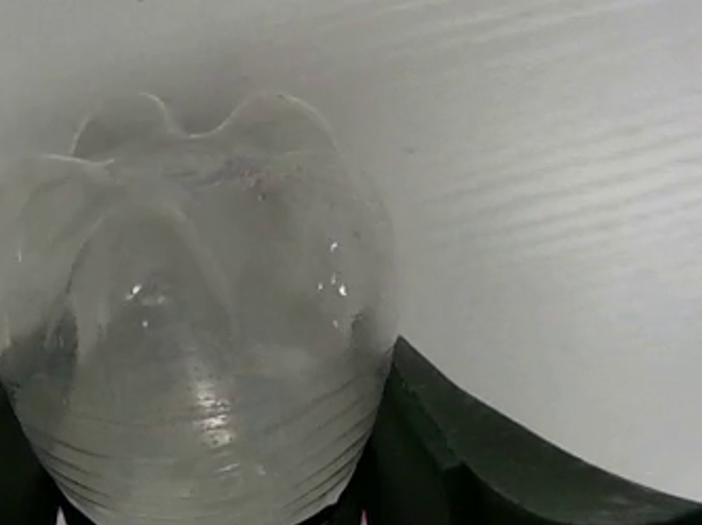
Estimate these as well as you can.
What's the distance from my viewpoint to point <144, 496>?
Around 4.2 inches.

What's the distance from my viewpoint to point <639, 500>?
Around 2.9 inches.

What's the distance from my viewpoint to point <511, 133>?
Around 7.3 inches.

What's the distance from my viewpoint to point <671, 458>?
Around 8.8 inches.

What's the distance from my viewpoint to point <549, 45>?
Around 7.0 inches.

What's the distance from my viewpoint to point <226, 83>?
Around 7.0 inches.

